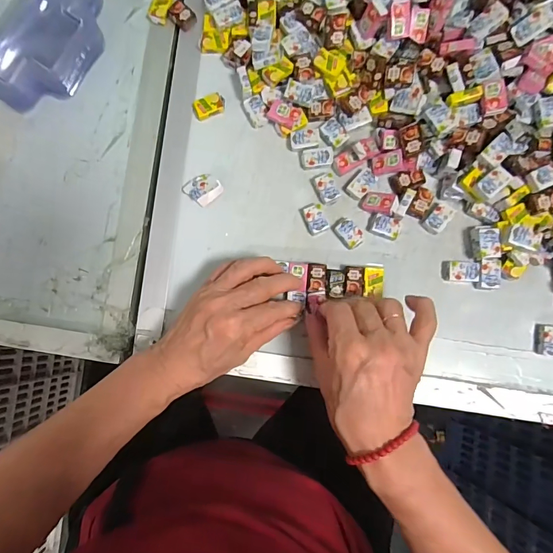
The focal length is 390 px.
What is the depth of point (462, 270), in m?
0.336
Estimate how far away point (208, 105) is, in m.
0.359
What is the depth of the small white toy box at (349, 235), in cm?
35.1
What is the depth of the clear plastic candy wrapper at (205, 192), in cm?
36.2
